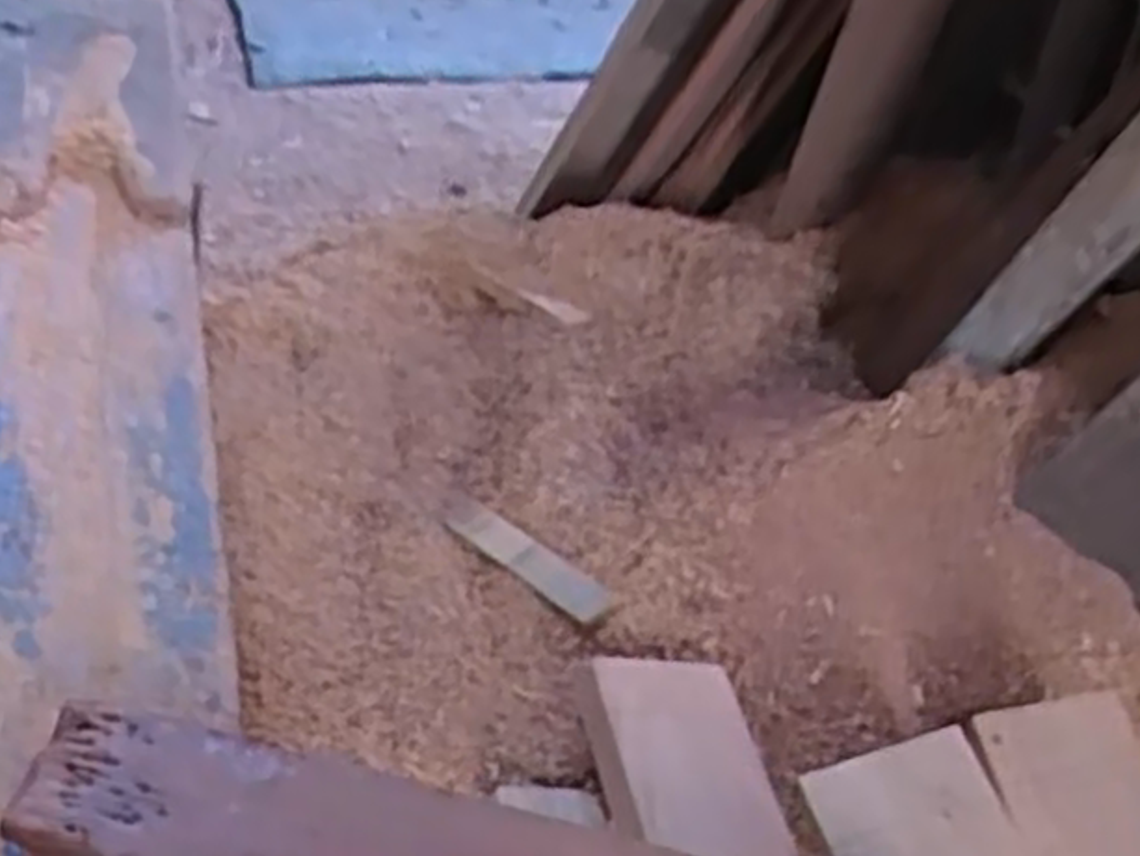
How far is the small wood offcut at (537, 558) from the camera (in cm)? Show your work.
Edges: (450, 503), (607, 619)
Actual span ≈ 16.3 cm
Span in pixels = √((607 − 450)² + (619 − 503)²) = 195 px
Focal length ≈ 1400 px
Distance from the camera = focal length × actual span / span in pixels = 1400 × 16.3 / 195 = 117.0 cm
